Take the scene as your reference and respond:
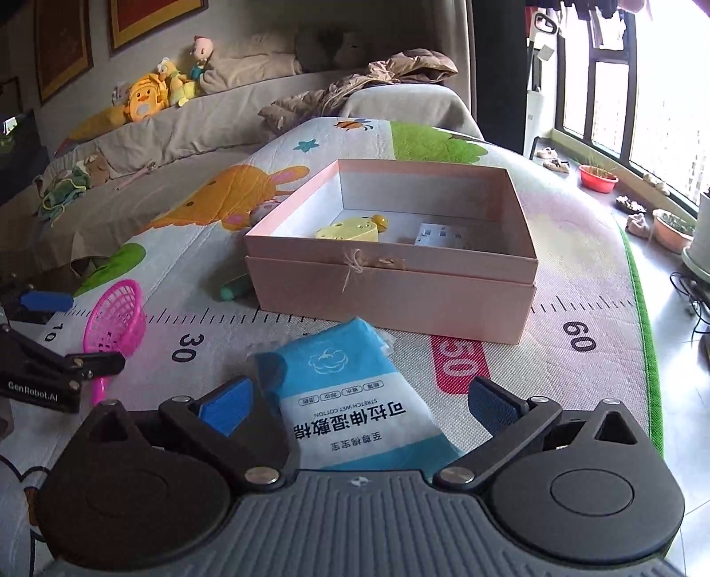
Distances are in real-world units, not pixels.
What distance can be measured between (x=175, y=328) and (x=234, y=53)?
149.0 cm

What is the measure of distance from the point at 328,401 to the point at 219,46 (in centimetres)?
173.8

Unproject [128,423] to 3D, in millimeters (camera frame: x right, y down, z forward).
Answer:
(-58, 31, 65)

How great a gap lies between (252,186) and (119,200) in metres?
0.890

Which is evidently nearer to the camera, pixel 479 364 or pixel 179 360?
pixel 479 364

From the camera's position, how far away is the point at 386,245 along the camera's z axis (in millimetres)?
195

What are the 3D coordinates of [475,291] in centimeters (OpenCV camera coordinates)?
(7.1, -0.4, 19.5)

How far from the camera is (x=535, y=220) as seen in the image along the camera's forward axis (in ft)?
1.128

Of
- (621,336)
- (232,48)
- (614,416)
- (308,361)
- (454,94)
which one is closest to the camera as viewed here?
(614,416)

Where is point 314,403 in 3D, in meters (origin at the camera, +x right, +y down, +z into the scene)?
(-0.017, 0.041, 0.124)

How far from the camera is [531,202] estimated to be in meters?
0.367

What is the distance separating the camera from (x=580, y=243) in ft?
1.003

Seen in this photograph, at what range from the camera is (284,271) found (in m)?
0.230

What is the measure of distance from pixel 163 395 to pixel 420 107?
70.3cm

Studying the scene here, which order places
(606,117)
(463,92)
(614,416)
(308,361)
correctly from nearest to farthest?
(614,416) → (308,361) → (463,92) → (606,117)

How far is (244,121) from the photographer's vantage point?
47.76 inches

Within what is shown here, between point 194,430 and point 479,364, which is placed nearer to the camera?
point 194,430

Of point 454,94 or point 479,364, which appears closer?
point 479,364

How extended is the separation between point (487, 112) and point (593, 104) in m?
2.404

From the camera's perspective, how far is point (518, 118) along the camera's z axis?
41.39 inches

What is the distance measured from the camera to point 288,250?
0.719 feet

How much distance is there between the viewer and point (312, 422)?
0.118 m

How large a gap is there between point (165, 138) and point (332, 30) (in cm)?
92.7
